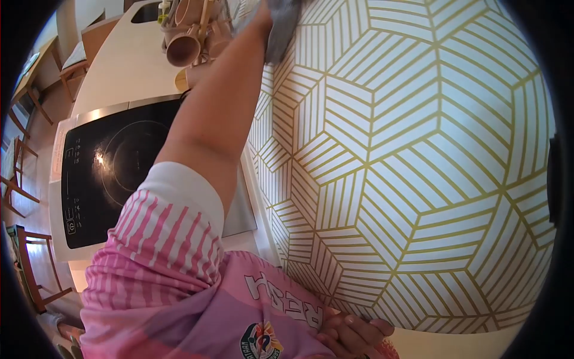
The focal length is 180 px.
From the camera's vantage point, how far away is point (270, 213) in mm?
373

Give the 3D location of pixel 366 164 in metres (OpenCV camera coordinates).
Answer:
(0.080, -0.015, 0.161)

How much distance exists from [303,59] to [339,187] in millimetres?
173

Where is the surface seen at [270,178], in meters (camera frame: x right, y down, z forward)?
(-0.022, -0.002, 0.350)

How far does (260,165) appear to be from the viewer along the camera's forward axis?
1.233 ft

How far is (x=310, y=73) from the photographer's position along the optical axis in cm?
20.1

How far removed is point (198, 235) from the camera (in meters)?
0.13

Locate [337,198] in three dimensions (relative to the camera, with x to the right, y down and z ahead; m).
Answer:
(0.064, 0.021, 0.204)

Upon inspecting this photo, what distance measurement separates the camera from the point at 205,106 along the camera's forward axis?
17.4cm

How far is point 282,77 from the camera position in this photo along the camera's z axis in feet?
0.84

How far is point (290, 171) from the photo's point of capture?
28.2 cm

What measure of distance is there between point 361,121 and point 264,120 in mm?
216

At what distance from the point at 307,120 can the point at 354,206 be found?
0.12 metres

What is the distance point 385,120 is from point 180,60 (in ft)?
1.50

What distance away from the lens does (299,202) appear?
10.74 inches

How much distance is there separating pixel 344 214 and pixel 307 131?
11.3 centimetres

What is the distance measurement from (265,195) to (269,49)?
0.28 metres

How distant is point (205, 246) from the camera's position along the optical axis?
12.9cm
